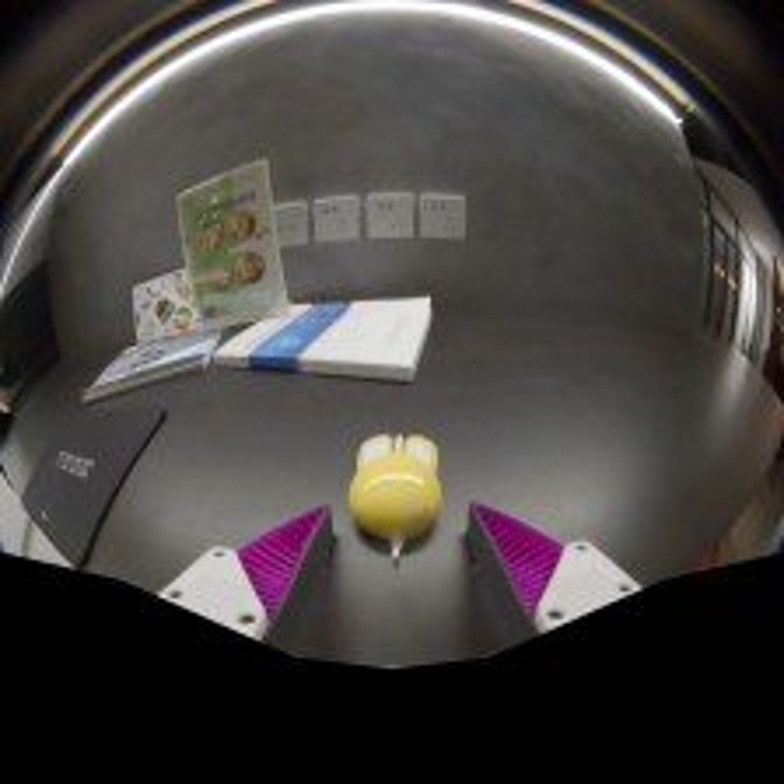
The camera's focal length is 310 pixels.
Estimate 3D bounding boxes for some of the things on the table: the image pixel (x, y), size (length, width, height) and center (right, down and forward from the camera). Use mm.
- yellow computer mouse: [397, 488], [78, 56, 40], [3, 64, 198] mm

